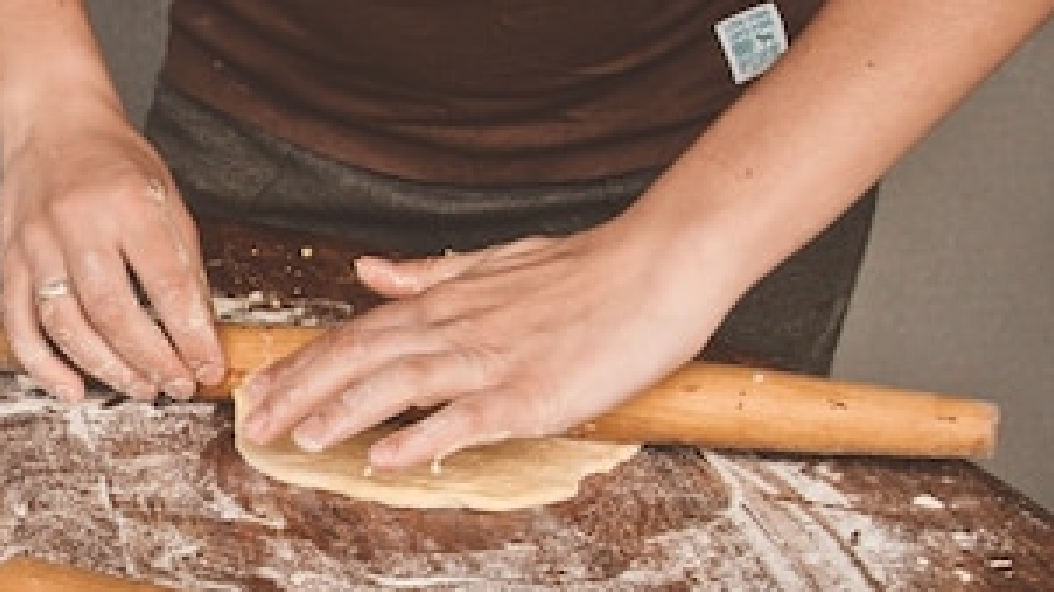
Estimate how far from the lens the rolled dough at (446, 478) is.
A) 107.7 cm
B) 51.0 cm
A
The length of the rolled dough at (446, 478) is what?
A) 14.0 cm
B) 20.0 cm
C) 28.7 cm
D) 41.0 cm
A
